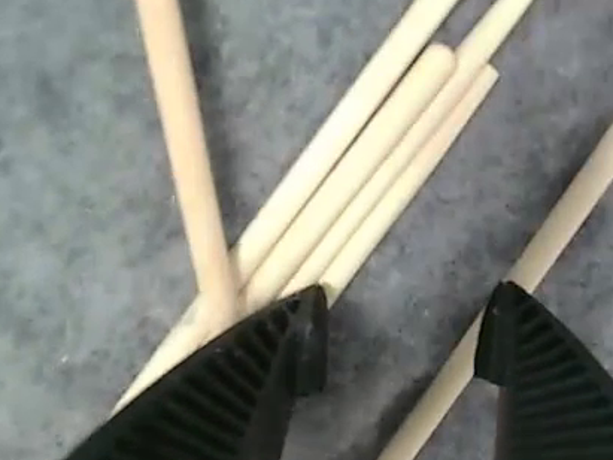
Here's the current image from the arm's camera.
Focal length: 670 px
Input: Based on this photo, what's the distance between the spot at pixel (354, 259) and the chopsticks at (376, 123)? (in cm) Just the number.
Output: 2.5
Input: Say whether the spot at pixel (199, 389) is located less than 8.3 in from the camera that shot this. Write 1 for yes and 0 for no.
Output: 1
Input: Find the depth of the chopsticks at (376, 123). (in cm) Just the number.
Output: 11.1
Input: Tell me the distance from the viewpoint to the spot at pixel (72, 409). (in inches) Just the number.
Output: 5.1
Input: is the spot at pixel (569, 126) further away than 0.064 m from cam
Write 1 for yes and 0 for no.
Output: 1
